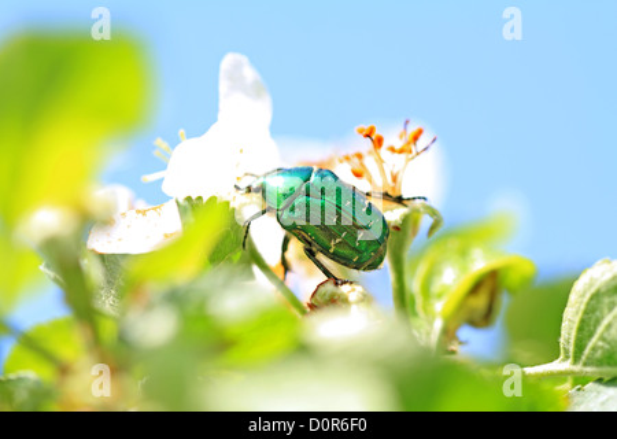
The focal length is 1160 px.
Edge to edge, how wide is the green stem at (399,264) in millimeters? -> 2 millimetres
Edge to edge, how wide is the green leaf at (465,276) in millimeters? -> 13 millimetres
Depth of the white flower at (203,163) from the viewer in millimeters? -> 130 millimetres
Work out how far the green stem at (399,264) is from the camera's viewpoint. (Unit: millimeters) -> 135 millimetres
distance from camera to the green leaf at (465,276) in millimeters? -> 146 millimetres
